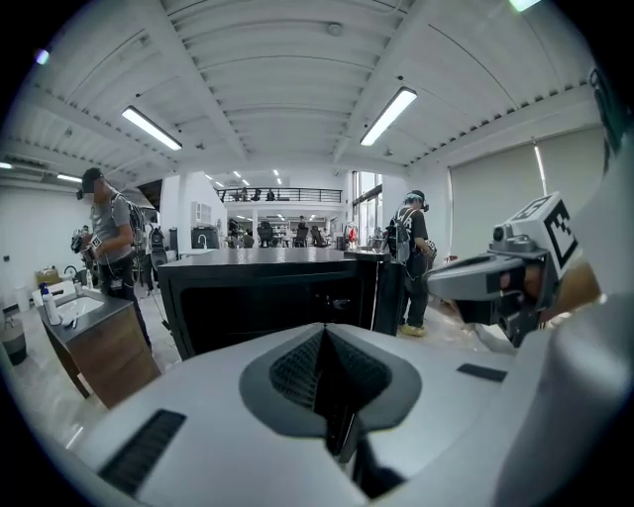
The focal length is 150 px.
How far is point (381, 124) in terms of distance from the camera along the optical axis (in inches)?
56.05

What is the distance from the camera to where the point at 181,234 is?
8.286ft

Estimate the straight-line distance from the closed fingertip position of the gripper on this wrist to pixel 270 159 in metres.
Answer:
3.587

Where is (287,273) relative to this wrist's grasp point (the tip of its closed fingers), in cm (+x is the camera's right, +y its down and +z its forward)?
(-5.6, -2.1, 11.5)

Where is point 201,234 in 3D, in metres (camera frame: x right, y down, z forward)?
(-2.576, -0.404, 2.782)

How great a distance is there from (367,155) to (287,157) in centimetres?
176.6

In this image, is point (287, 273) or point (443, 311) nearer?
point (287, 273)

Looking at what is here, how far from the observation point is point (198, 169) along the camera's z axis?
2.567 meters

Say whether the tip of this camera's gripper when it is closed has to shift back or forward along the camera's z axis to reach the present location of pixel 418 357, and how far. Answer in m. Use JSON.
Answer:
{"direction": "back", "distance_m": 0.061}

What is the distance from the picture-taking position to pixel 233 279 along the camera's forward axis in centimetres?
19.9

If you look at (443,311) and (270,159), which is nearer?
(443,311)

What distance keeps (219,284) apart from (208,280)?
0.017 metres

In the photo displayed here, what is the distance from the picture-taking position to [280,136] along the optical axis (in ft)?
7.361

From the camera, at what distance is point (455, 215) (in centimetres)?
223.7

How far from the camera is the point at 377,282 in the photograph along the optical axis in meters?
0.251

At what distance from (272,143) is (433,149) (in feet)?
10.611

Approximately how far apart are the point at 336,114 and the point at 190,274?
2592 mm

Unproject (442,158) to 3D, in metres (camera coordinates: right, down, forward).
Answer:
(2.438, -1.857, 2.164)

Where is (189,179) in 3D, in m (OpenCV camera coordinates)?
(-2.936, -1.659, 2.568)

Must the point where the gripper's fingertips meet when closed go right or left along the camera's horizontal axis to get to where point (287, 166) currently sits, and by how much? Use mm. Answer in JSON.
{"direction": "left", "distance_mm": 683}

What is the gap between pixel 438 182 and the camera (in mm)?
2382

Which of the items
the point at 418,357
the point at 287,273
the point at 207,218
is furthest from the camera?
the point at 207,218

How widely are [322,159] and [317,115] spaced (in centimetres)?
122.3

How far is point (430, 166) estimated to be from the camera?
8.179ft

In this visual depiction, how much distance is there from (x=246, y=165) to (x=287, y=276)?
3.590 m

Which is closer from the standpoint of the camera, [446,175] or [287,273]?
[287,273]

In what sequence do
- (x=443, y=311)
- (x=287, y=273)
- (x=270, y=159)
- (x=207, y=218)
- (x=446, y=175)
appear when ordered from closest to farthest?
1. (x=287, y=273)
2. (x=443, y=311)
3. (x=446, y=175)
4. (x=270, y=159)
5. (x=207, y=218)
